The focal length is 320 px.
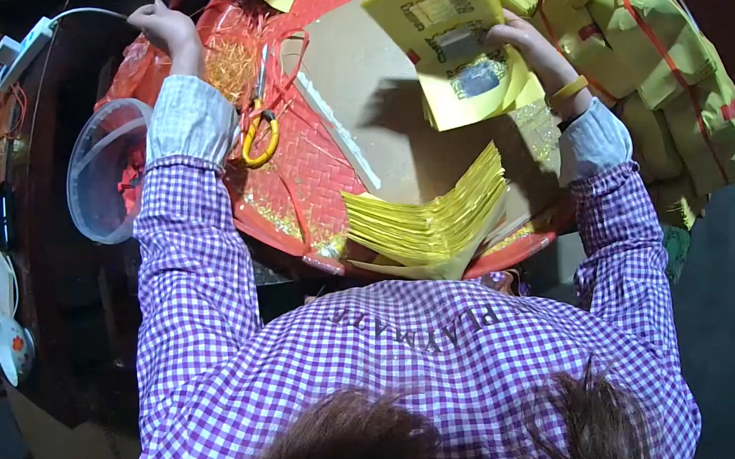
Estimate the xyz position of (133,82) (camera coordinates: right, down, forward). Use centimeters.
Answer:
(-37.5, -24.4, 37.0)

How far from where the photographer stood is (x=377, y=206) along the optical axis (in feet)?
1.002

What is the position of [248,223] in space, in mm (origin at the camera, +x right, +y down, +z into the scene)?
(-159, -7, 404)

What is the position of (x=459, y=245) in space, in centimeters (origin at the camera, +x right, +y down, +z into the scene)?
(8.8, 1.5, 29.3)

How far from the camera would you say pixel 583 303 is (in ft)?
0.988

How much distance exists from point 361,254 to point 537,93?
30.4cm

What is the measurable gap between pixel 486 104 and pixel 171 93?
0.347m

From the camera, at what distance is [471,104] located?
319mm

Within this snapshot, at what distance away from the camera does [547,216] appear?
41.3 centimetres

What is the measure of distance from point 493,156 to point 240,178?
0.349 meters

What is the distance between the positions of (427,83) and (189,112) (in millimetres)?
272

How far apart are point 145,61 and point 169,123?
240 millimetres

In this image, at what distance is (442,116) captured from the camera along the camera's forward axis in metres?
0.326

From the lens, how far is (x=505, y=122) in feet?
1.395

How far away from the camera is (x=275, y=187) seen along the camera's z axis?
454 millimetres

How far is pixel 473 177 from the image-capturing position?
30.0 centimetres

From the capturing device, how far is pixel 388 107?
0.433m

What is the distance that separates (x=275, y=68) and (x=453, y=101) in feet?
0.995
